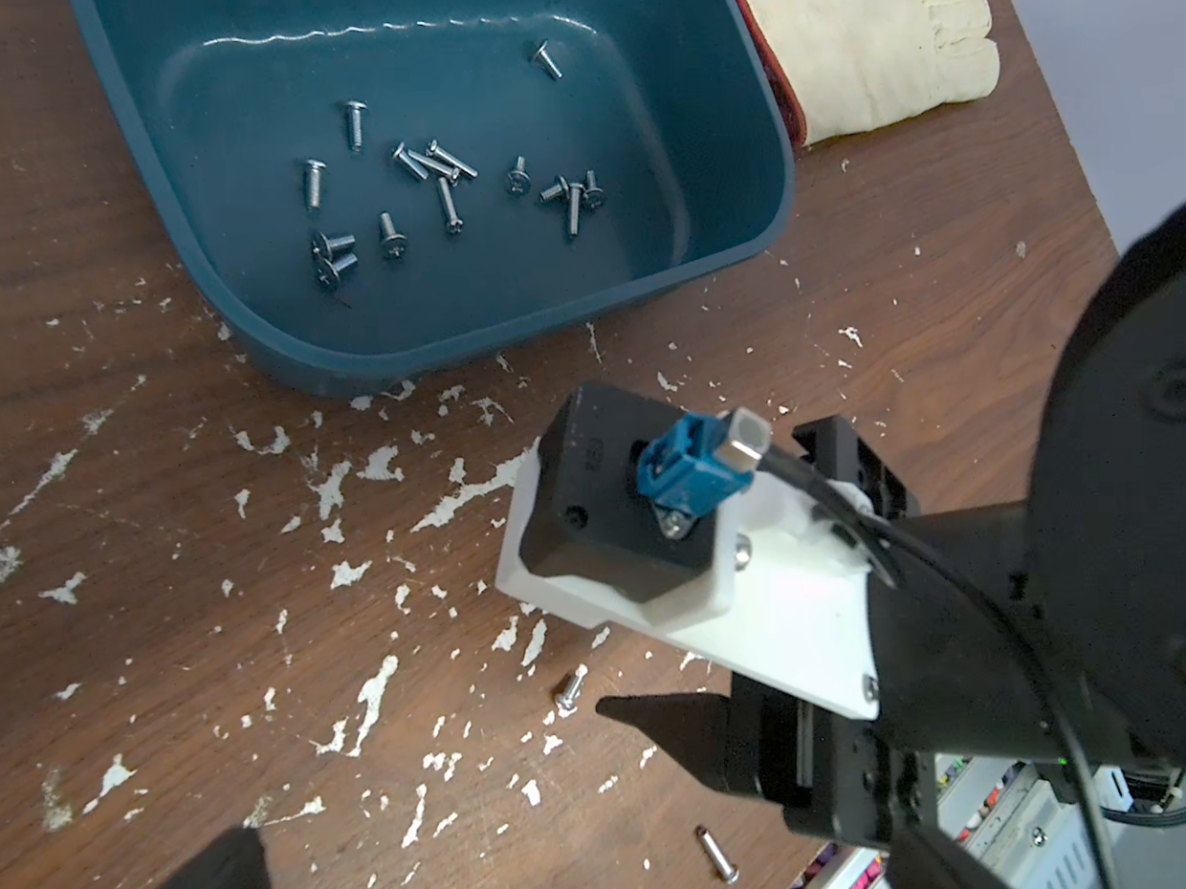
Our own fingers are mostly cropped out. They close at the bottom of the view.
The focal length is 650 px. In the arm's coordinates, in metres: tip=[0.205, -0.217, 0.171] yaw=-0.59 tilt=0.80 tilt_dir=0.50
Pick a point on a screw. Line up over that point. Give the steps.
Screw: pixel (712, 848)
Going straight down, the gripper lands at: (382, 738)
Error right in the picture ≈ 0.143 m
Error up in the picture ≈ -0.050 m
Picture right, in the arm's axes = (cos(yaw), sin(yaw)) = (cos(-0.59), sin(-0.59)) = (0.831, -0.556)
Picture up, in the arm's axes = (-sin(yaw), cos(yaw)) = (0.556, 0.831)
Move = error right * picture right + error up * picture up = 0.143 * (0.831, -0.556) + (-0.050) * (0.556, 0.831) = (0.091, -0.121) m
New position = tip + move = (0.205, -0.217) + (0.091, -0.121) = (0.296, -0.338) m
Distance to move = sqrt(0.091^2 + (-0.121)^2) = 0.151 m
Already lined up (within 0.02 m)? 0.151 >= 0.02, so no
